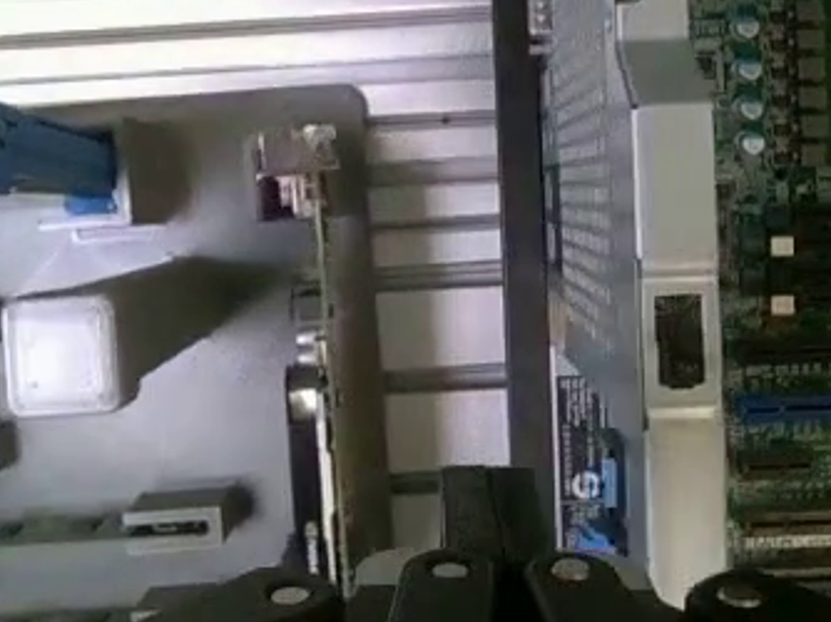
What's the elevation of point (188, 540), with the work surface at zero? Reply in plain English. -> Its height is 2.9 cm.
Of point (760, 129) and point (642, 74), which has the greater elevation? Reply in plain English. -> Point (642, 74) is higher.
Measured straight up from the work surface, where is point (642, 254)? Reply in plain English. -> Its height is 17.2 cm.
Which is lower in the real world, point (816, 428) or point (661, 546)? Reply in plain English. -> It's point (816, 428).
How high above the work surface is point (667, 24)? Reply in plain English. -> Its height is 15.7 cm.
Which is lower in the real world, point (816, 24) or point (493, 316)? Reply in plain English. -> It's point (493, 316).
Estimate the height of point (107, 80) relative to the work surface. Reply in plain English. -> It's 0.0 cm up.
